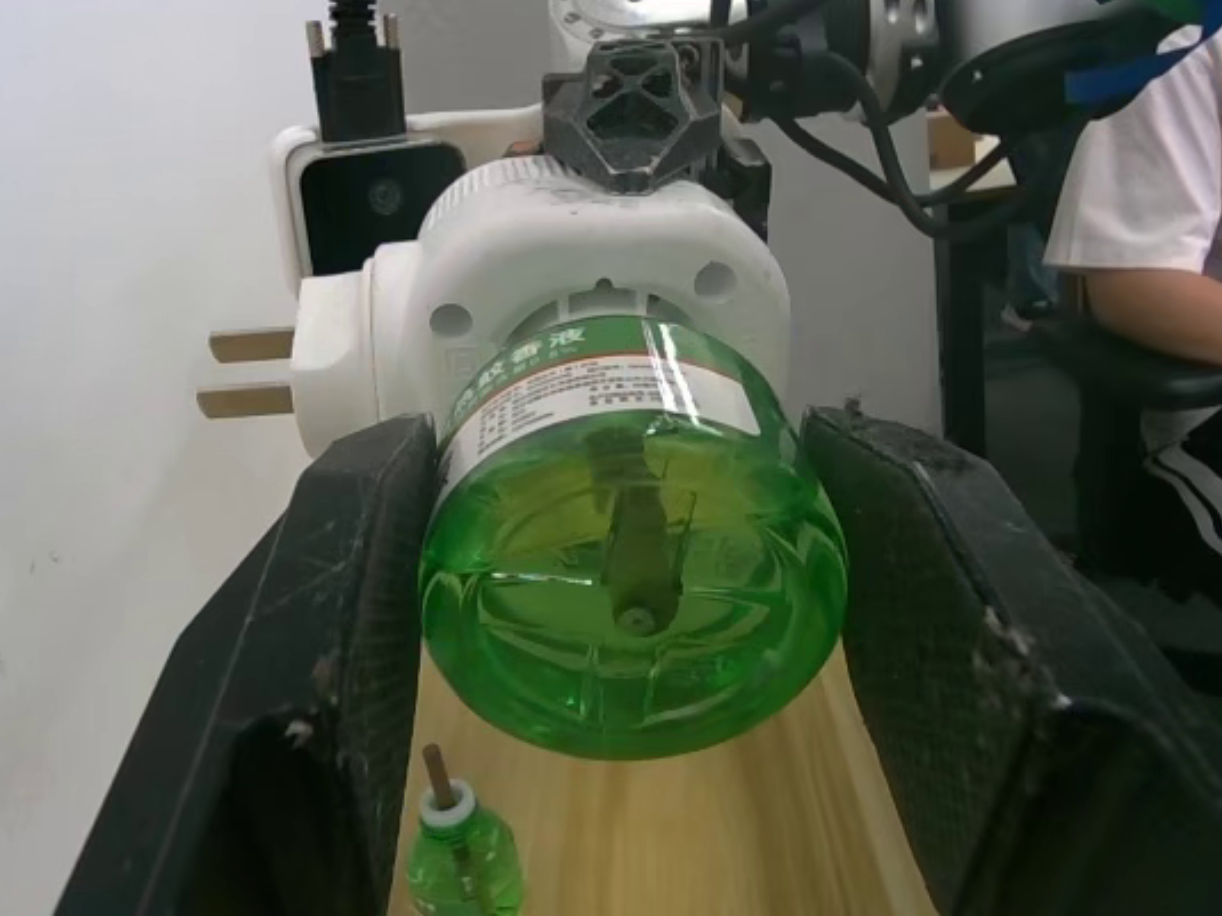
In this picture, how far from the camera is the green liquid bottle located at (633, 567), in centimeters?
8.4 cm
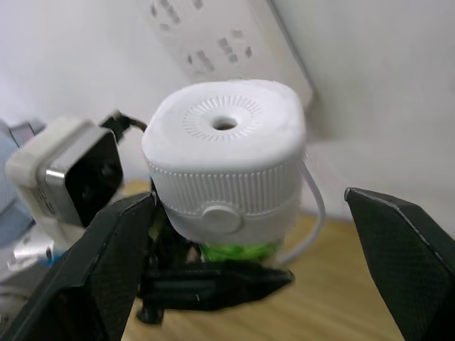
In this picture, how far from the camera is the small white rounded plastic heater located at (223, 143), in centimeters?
8.7 cm
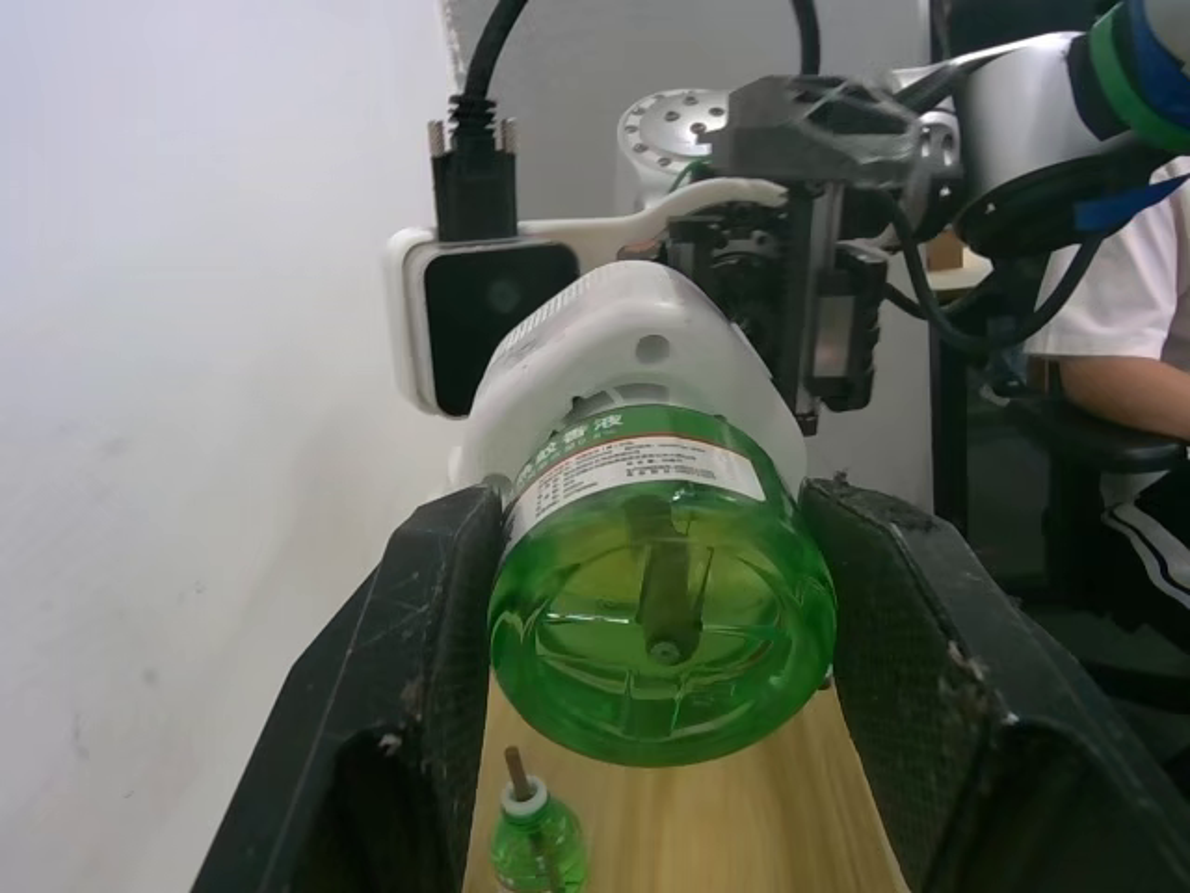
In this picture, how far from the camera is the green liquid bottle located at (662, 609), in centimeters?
8.6 cm
